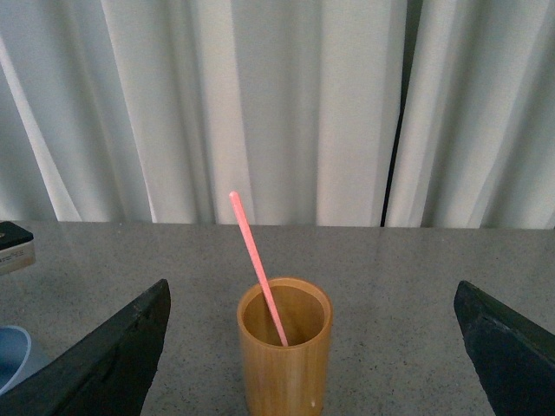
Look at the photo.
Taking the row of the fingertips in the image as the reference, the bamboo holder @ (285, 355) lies below it.
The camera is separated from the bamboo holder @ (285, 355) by 260 millimetres.
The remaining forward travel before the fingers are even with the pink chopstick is 169 millimetres.
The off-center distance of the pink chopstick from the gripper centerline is 27 millimetres left.
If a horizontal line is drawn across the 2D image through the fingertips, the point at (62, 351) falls below it.
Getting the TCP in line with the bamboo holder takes 3 millimetres left and 154 millimetres down.
